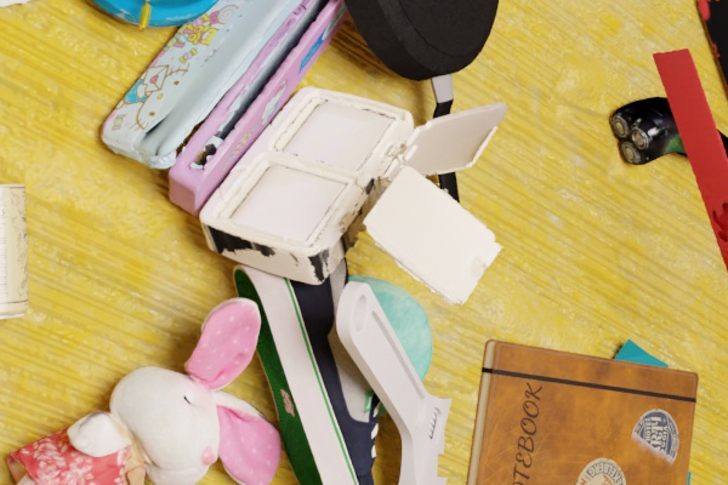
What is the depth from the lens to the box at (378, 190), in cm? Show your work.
Opposite edges: (202, 232), (493, 232)
Actual size parallel to the image plane ≈ 18.5 cm
Size in the image = 493 - 202 = 291 px
Focal length ≈ 1110 px
Depth = focal length * actual size / size in the image = 1110 * 18.5 / 291 = 70.6 cm
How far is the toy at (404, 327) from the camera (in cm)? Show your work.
Opposite edges: (354, 274), (377, 416)
Actual size parallel to the image plane ≈ 10.5 cm
Size in the image = sqrt((377 - 354)^2 + (416 - 274)^2) = 144 px
Depth = focal length * actual size / size in the image = 1110 * 10.5 / 144 = 80.9 cm
